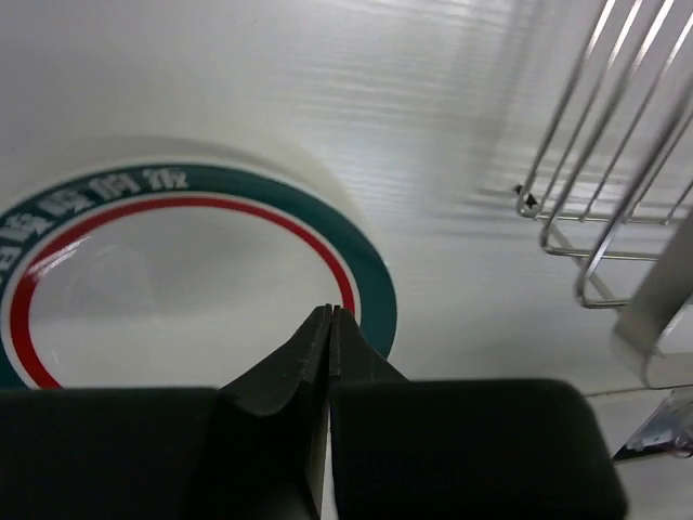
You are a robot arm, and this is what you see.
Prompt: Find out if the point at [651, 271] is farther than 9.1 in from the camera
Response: No

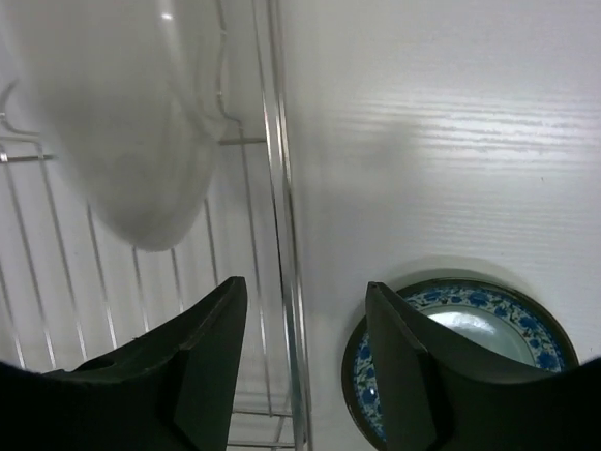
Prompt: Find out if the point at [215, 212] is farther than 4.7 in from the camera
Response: Yes

